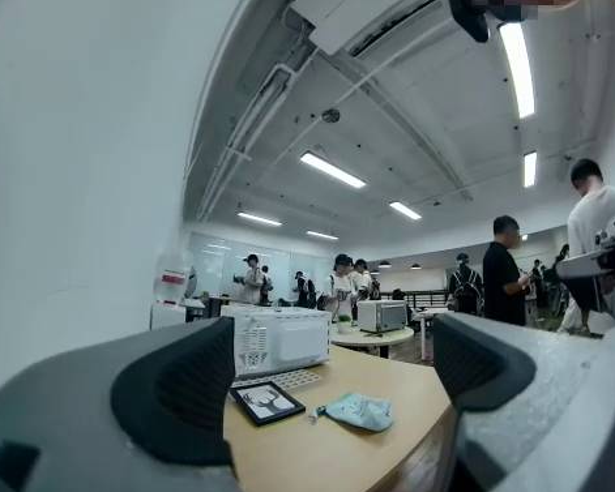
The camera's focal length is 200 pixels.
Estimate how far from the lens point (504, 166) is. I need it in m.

2.66

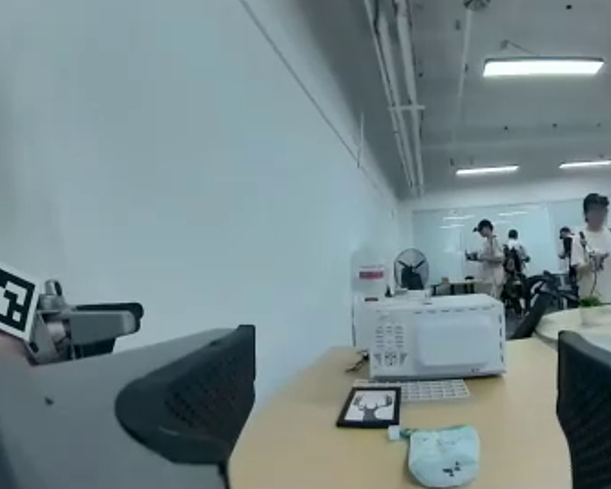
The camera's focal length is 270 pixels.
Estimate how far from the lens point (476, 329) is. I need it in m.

0.75

